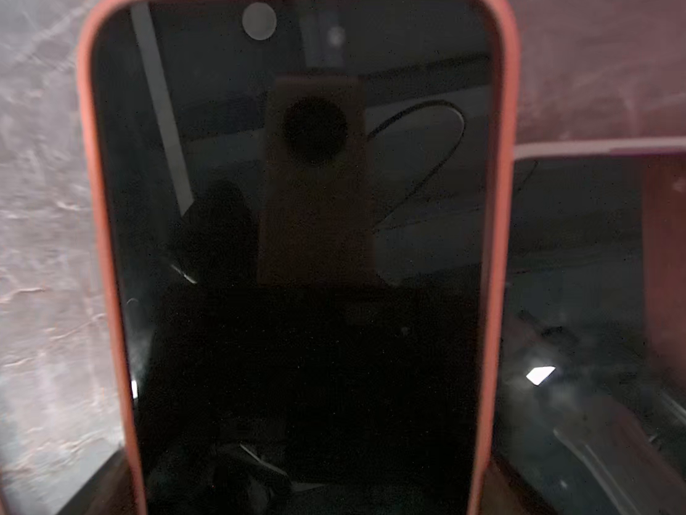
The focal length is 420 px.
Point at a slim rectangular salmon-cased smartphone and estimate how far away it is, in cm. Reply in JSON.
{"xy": [238, 250], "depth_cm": 8.2}
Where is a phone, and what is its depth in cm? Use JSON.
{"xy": [670, 257], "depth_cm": 10.0}
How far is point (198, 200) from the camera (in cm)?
8.2
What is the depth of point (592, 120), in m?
0.102
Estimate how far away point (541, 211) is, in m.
0.102
